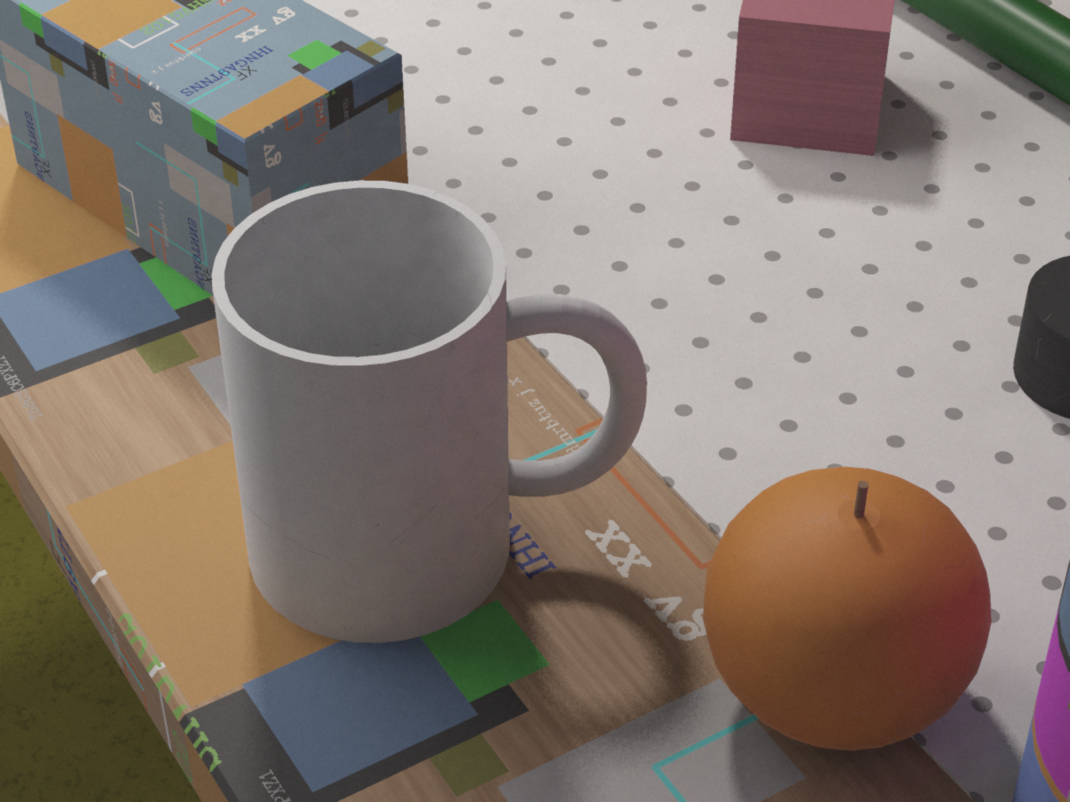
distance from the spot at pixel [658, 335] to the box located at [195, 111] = 15.5 centimeters
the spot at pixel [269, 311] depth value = 57.0 centimeters
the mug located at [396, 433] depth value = 52.4 centimeters
